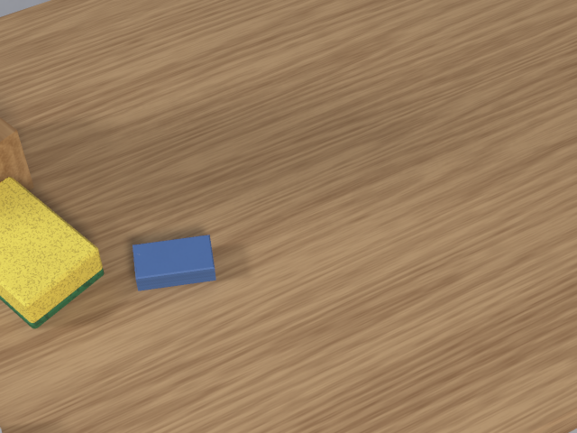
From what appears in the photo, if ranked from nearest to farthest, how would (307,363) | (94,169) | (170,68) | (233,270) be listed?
(307,363), (233,270), (94,169), (170,68)

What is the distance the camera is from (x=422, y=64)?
0.842 meters

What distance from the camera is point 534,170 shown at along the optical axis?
0.775 metres

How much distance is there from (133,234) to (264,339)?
0.404 ft

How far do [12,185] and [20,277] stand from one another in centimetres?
7.7

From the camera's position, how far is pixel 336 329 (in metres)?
0.695

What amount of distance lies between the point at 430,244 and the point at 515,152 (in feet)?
0.350

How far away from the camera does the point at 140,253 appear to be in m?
0.714

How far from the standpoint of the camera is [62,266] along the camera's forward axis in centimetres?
69.2

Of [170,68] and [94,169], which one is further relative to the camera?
[170,68]

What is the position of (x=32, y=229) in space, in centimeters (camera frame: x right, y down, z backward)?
(-16.6, 0.8, -71.0)

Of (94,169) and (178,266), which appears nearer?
(178,266)

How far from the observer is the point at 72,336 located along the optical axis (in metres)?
0.694

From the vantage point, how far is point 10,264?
2.274 feet

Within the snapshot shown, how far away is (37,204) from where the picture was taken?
723 millimetres

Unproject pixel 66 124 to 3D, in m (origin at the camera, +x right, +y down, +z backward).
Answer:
(-0.164, -0.067, -0.806)

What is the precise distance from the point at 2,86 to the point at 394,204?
1.029ft

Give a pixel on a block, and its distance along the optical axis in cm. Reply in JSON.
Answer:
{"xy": [173, 262], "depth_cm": 71.0}
